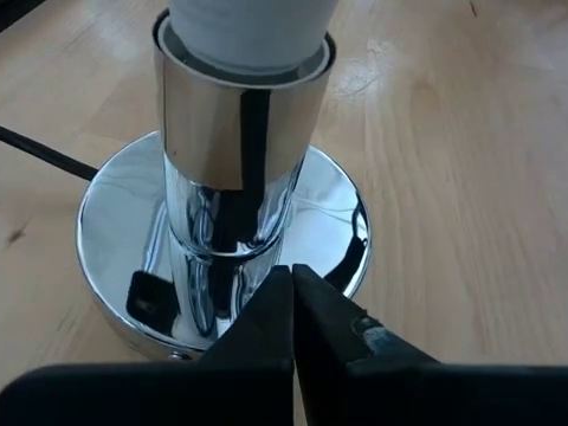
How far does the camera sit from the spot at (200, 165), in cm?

8.7 cm

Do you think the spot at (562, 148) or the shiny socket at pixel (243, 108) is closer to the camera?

The shiny socket at pixel (243, 108)

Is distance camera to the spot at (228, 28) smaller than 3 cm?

No

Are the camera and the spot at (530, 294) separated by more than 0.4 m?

No

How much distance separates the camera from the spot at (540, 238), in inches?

8.8 in

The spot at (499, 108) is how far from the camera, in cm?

29.9 cm

